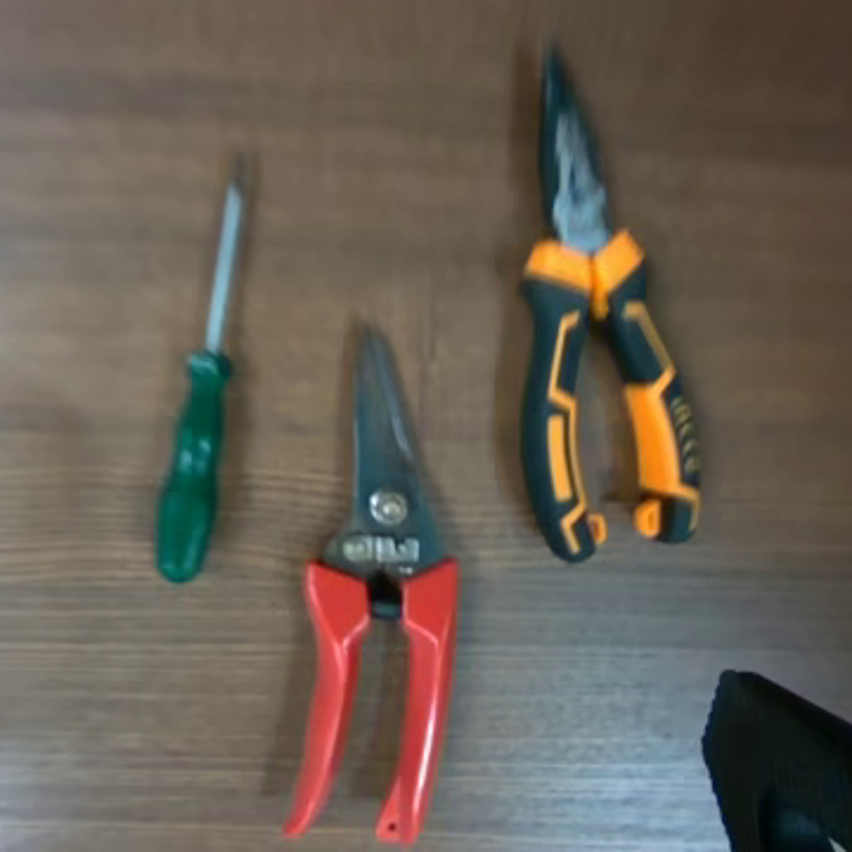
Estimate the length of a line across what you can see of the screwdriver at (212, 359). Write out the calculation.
True size ≈ 13.9 cm
Opposite edges: (175, 581), (247, 154)
Size in pixels = √((247 − 175)² + (581 − 154)²) = 433 px
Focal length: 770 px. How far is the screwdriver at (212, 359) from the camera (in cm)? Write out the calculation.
Depth = focal length × true size / size in pixels = 770 × 13.9 / 433 = 24.7 cm
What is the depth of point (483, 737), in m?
0.275
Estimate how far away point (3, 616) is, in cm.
25.6
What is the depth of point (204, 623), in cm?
26.2
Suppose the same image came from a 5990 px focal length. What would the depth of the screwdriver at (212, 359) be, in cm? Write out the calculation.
Depth = focal length × true size / size in pixels = 5990 × 13.9 / 433 = 192.3 cm
